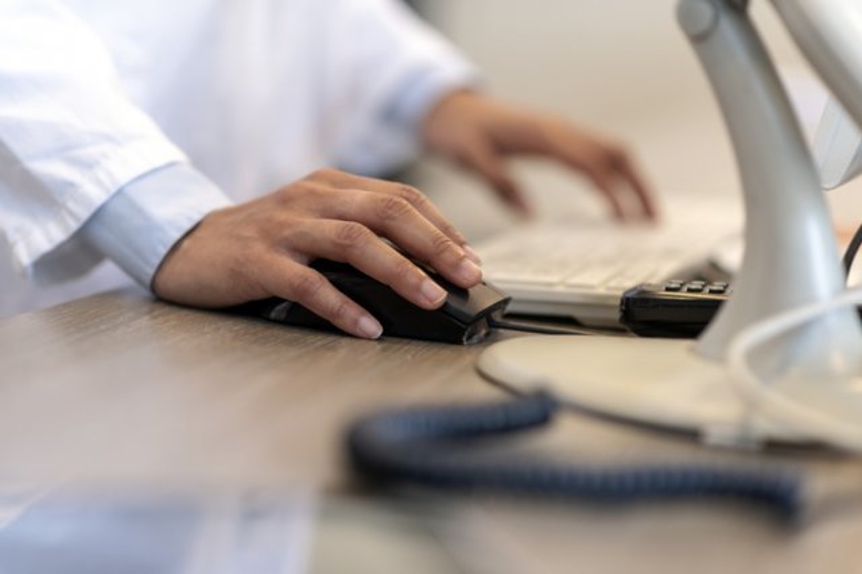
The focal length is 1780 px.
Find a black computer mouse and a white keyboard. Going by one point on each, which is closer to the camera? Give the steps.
Black computer mouse: at (395, 307), depth ≈ 79.2 cm
White keyboard: at (595, 262), depth ≈ 98.1 cm
Compare the depths: 79.2 < 98.1
Answer: black computer mouse
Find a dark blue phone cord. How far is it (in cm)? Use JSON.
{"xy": [461, 465], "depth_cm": 58.1}
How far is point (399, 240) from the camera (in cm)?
80.3
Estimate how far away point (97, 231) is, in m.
0.896
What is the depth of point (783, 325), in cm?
66.5
